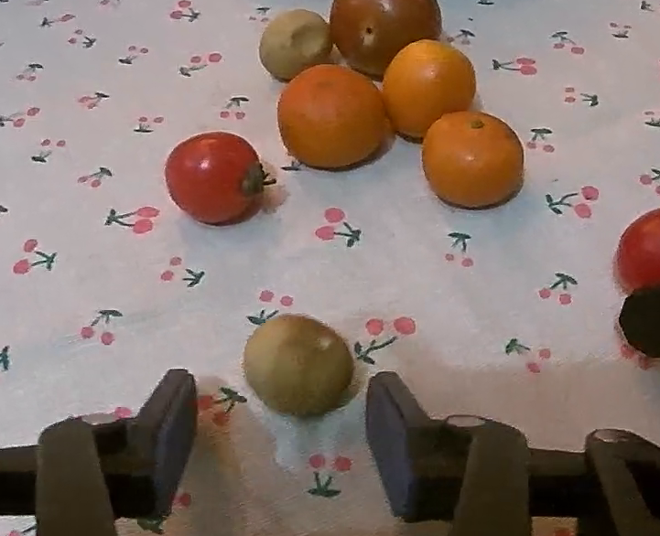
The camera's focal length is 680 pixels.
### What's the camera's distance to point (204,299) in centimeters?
Roughly 19.4 centimeters from the viewpoint.

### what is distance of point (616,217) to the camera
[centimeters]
Approximately 20.2 centimeters.

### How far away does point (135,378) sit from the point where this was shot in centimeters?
17.8 centimeters from the camera.

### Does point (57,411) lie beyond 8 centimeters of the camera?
yes

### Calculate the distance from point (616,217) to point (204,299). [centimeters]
Best guess: 12.9 centimeters.

